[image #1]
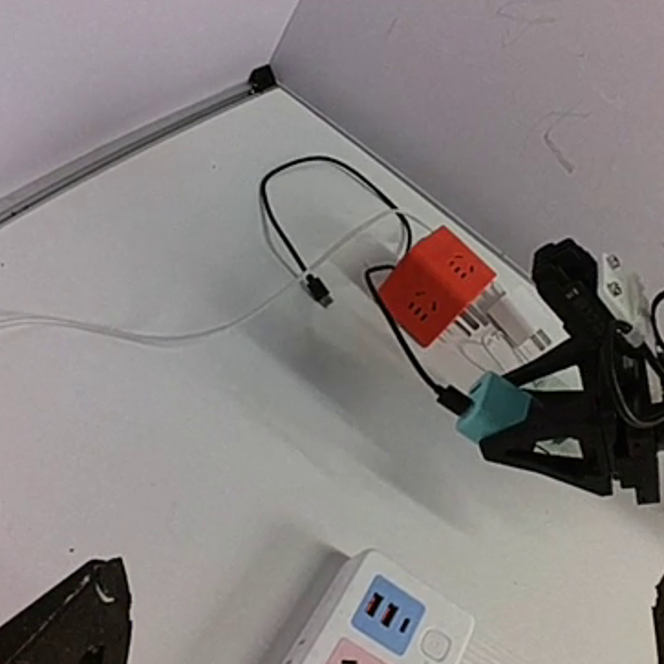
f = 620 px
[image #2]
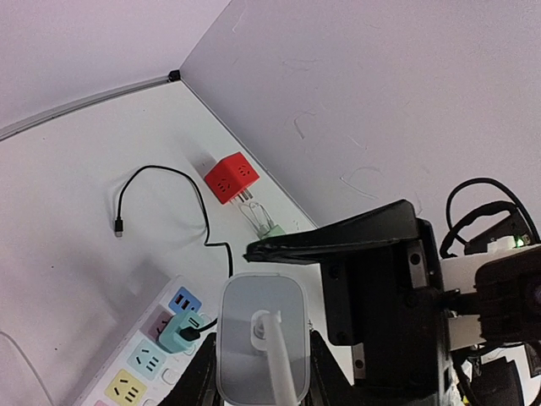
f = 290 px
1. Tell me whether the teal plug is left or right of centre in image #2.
left
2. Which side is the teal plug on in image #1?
right
